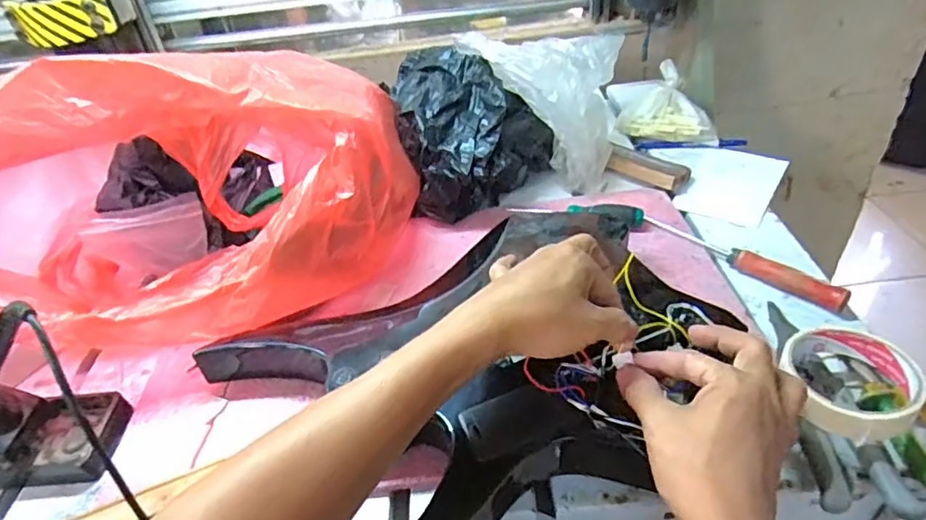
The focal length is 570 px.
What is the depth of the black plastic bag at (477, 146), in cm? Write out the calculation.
Edges: (448, 46), (492, 206)
Real size across the line of sight ≈ 19.5 cm
Size in the image = √((492 − 448)² + (206 − 46)²) = 166 px
Distance = focal length × real size / size in the image = 570 × 19.5 / 166 = 67.0 cm
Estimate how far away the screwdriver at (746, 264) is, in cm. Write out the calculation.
Edges: (645, 221), (847, 304)
Real size across the line of sight ≈ 21.7 cm
Size in the image = √((847 − 645)² + (304 − 221)²) = 218 px
Distance = focal length × real size / size in the image = 570 × 21.7 / 218 = 56.7 cm
